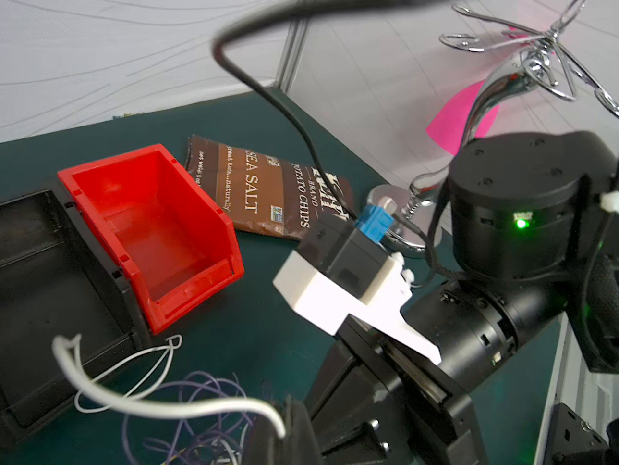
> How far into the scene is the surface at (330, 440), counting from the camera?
approximately 17.0 centimetres
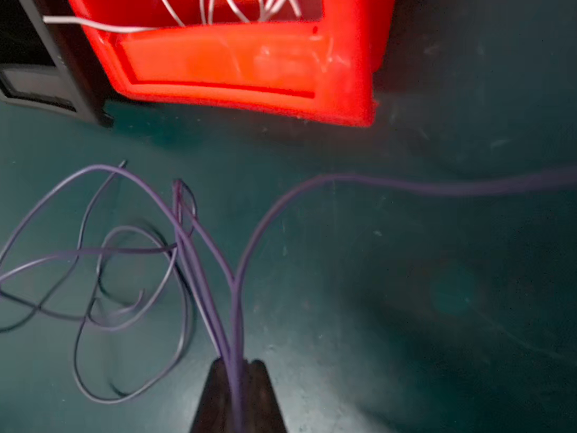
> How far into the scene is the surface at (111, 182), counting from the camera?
approximately 20.1 centimetres
